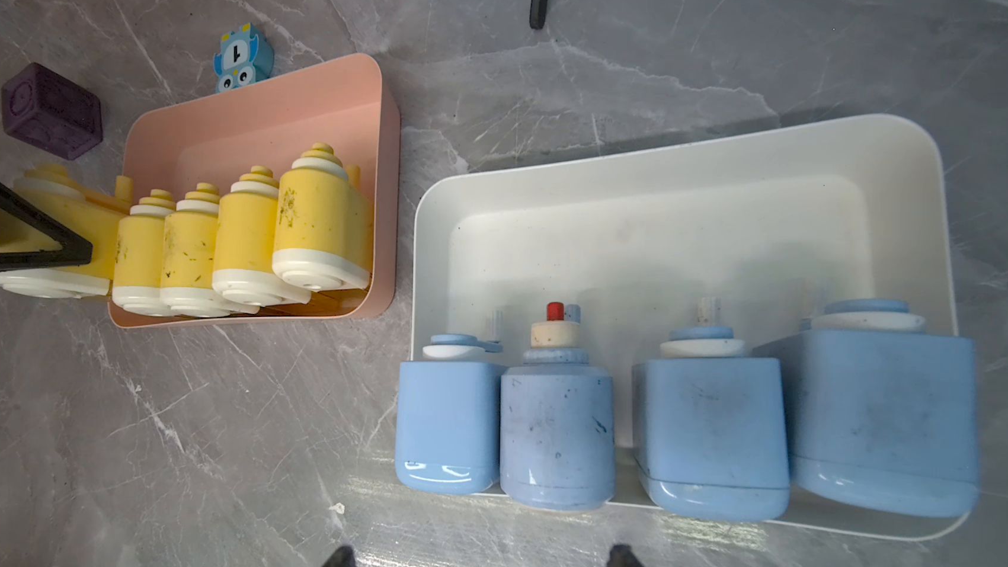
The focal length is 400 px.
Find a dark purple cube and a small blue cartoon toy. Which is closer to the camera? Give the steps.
Dark purple cube: pixel (50, 113), depth ~ 40.4 cm
Small blue cartoon toy: pixel (243, 63), depth ~ 36.5 cm
Compare the depths: 36.5 < 40.4
Closer to the camera: small blue cartoon toy
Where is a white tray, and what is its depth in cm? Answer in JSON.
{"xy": [737, 217], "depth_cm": 24.3}
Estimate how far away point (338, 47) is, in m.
0.358
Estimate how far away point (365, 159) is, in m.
0.333
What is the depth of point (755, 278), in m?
0.236
